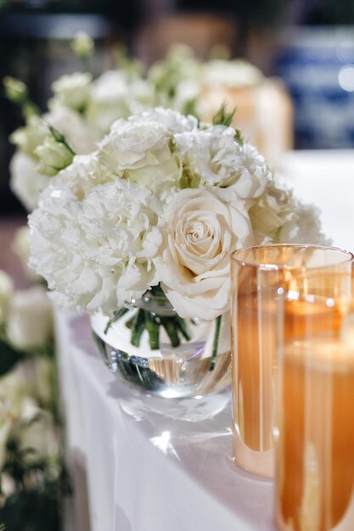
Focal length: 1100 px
What is the distance between the camera and the white rose at (x=199, y=251)? 646 millimeters
I want to know how far pixel (x=250, y=198) is from the white flower bouquet at (x=159, y=220). 60 millimeters
I want the one farther from the camera, the round glass vase at (x=165, y=359) or the amber glass candle holder at (x=266, y=324). the round glass vase
does the white flower bouquet at (x=159, y=220) sit further than 1000 millimeters away from the lens
Answer yes or no. no
